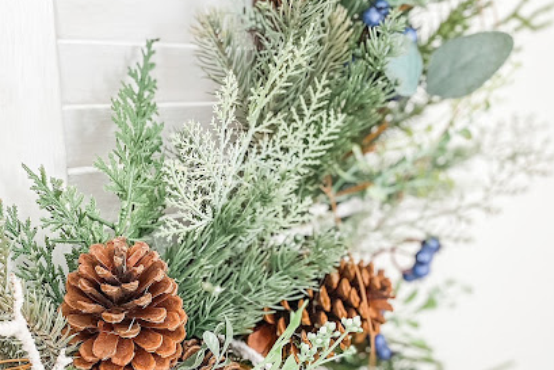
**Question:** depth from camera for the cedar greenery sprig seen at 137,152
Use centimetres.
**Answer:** 36.2cm

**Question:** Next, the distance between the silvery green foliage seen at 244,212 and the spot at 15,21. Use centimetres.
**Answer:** 12.2cm

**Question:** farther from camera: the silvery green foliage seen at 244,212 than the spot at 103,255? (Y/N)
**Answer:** Y

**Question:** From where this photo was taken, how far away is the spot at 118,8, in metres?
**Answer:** 0.408m

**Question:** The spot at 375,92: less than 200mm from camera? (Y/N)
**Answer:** N

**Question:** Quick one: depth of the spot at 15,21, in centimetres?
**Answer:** 37.4cm

